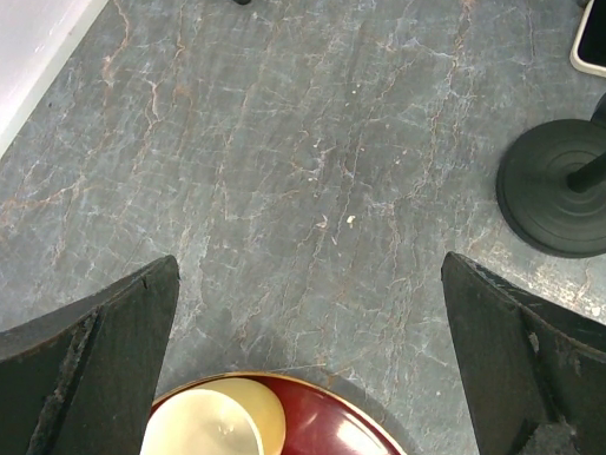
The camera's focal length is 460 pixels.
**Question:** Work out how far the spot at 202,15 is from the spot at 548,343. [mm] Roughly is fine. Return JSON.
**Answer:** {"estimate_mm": 471}

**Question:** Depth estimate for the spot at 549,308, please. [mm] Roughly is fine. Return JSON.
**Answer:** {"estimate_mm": 97}

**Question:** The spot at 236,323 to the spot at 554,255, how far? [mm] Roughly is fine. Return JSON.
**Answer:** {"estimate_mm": 268}

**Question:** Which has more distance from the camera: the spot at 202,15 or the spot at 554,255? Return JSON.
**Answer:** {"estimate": "spot at 202,15"}

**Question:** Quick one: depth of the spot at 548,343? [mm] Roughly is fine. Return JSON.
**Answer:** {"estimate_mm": 82}

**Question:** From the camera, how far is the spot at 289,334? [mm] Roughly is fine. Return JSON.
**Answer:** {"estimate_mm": 396}

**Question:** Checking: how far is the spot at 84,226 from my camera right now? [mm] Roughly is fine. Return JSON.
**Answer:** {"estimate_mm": 453}

